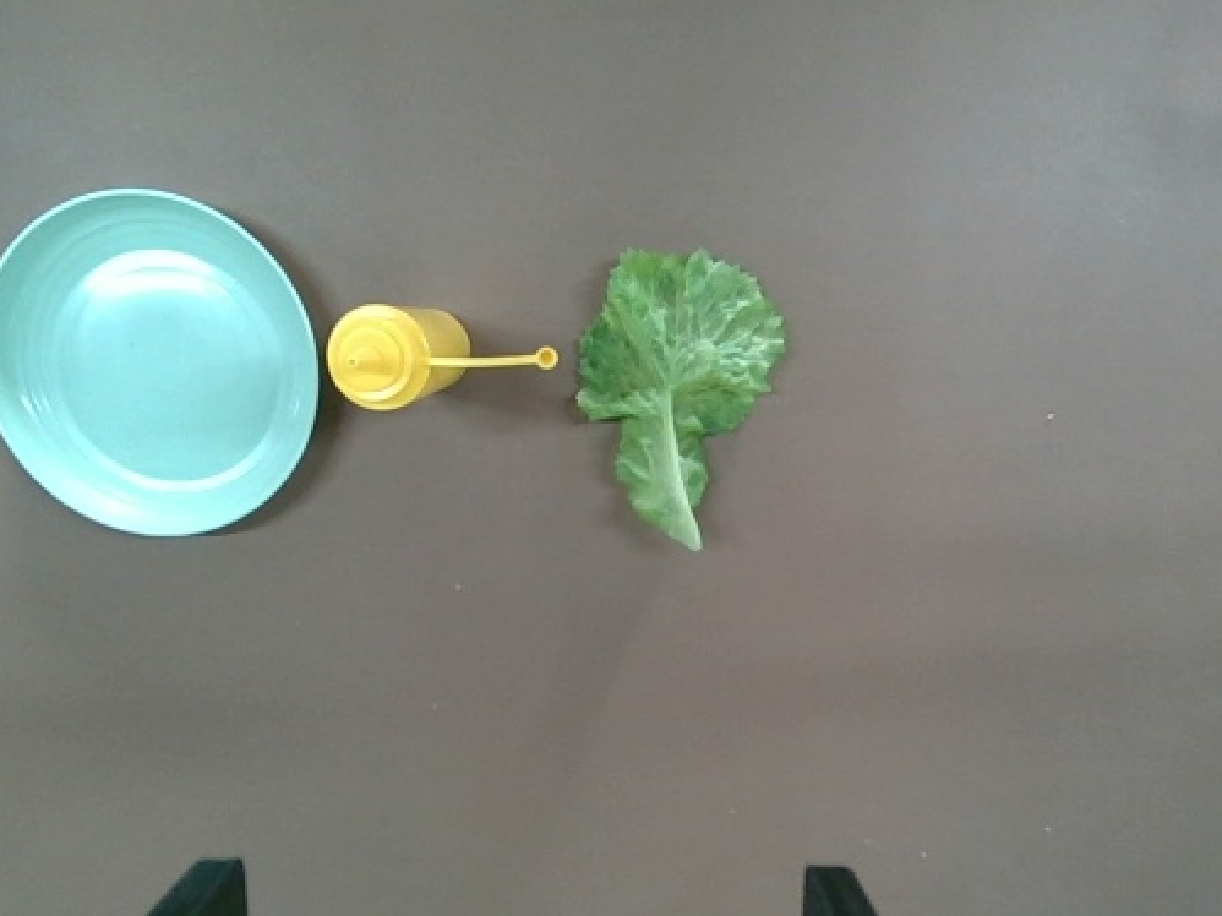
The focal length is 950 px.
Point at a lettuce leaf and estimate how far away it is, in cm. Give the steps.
Pixel: (684, 341)
Edges: (623, 484), (721, 259)
Span in pixels = sqrt((721 - 623)**2 + (484 - 259)**2) = 245 px
Physical span ~ 14.2 cm
Depth = focal length * physical span / span in pixels = 950 * 14.2 / 245 = 55.1 cm
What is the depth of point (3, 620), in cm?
61.0
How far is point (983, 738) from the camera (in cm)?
62.6
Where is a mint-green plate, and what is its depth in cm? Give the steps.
Pixel: (145, 349)
Edges: (148, 192), (148, 532)
Span in pixels = 532 - 192 = 340 px
Physical span ~ 19.7 cm
Depth = focal length * physical span / span in pixels = 950 * 19.7 / 340 = 55.0 cm
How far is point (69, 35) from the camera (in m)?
0.529
